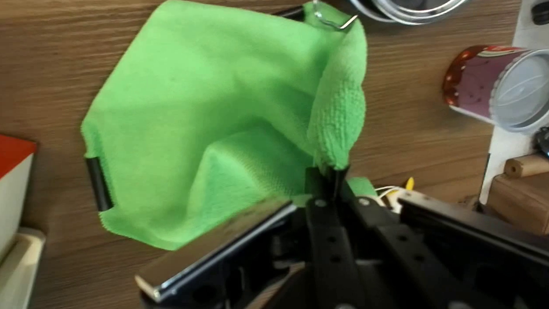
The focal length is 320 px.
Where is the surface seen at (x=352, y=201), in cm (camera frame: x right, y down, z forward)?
(3.2, 1.9, 13.1)

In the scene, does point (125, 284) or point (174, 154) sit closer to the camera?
point (174, 154)

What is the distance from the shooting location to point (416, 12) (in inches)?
9.31

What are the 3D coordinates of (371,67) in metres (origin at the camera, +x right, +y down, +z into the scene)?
(0.083, -0.074, 0.277)

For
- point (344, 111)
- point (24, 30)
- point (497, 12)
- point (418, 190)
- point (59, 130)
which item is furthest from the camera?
point (418, 190)

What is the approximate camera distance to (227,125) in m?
0.252

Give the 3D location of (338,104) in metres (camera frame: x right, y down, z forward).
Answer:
(0.027, -0.021, 0.135)

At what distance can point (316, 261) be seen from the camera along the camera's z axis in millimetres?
88

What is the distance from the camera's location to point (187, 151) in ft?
0.843

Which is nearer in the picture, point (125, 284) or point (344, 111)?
point (344, 111)

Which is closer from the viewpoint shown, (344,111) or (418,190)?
(344,111)

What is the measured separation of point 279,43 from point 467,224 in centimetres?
15.7

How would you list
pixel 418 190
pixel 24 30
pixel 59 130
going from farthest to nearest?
pixel 418 190, pixel 59 130, pixel 24 30

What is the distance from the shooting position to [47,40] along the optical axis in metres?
0.219

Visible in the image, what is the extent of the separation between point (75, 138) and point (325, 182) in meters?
0.204

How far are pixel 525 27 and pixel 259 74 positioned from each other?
251 millimetres

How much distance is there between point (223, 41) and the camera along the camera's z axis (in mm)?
227

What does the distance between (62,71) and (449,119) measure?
333 mm

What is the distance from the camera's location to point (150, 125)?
0.808 ft

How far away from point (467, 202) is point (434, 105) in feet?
0.441

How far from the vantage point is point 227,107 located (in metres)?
0.247

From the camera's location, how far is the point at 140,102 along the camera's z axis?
239 millimetres

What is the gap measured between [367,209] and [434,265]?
0.040m
